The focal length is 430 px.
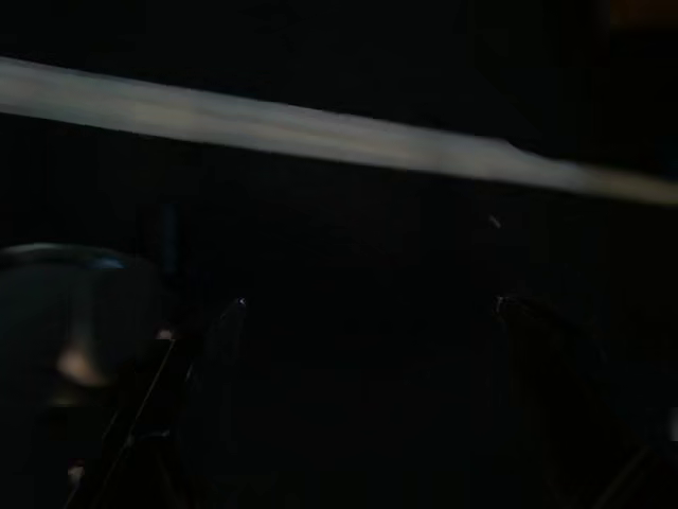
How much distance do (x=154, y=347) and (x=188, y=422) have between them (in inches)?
0.72

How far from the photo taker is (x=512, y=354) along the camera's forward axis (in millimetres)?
95

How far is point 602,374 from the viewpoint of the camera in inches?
2.88

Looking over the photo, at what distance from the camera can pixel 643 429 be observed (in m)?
0.063

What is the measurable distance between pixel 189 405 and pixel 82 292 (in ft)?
0.597

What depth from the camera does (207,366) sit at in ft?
0.258

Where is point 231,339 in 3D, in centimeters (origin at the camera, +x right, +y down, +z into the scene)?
(-2.4, 2.1, 9.7)

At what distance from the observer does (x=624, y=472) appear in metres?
0.064

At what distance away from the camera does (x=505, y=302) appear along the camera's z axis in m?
0.106

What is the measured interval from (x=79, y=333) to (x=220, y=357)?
169 mm

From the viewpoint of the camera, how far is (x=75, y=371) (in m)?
0.205

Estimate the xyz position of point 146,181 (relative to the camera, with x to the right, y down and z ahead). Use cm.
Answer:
(-10.5, -3.7, 23.6)

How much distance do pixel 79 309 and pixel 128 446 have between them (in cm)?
18.4

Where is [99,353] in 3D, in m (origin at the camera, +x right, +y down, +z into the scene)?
(-0.113, 0.050, 0.203)

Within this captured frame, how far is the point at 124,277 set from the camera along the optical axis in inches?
9.01

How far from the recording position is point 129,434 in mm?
64
